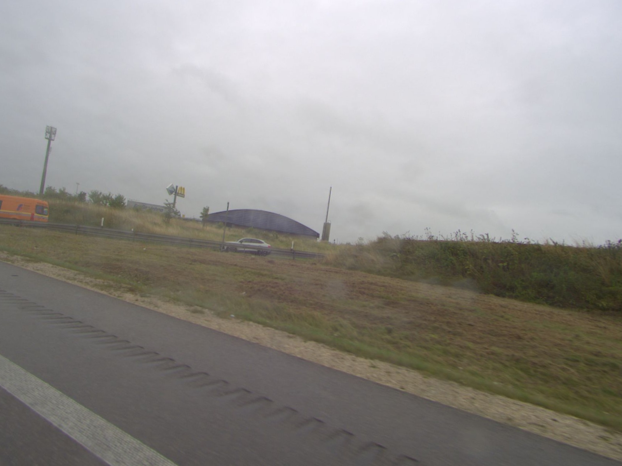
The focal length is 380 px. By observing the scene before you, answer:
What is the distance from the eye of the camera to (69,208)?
41.8 metres

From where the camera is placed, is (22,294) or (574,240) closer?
(22,294)

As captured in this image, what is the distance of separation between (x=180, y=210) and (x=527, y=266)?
1777 inches

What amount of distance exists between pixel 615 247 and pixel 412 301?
16.3 meters

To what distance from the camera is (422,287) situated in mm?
19217

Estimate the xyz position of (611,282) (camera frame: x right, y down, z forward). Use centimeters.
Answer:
(1512, 245, 2012)

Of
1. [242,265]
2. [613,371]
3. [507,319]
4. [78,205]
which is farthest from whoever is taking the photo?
[78,205]

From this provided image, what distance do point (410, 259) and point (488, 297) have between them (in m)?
6.81

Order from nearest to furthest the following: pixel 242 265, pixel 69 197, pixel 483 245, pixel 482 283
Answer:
pixel 242 265, pixel 482 283, pixel 483 245, pixel 69 197

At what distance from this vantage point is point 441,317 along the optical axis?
32.7 feet

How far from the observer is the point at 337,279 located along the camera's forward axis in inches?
687

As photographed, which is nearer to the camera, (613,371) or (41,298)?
(41,298)

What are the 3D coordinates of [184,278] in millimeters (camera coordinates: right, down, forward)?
(-4170, 1434, 12377)

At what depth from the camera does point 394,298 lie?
12942 millimetres

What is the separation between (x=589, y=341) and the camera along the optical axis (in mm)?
8975

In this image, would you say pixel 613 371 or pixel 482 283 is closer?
pixel 613 371

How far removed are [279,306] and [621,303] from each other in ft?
59.6

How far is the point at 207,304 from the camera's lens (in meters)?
8.78

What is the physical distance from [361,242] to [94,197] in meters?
46.8

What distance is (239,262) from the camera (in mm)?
19935

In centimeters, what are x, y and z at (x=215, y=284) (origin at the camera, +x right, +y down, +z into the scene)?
(-299, 156, 1177)

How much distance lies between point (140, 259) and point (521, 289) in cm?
1861

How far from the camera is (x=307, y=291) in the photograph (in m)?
11.4
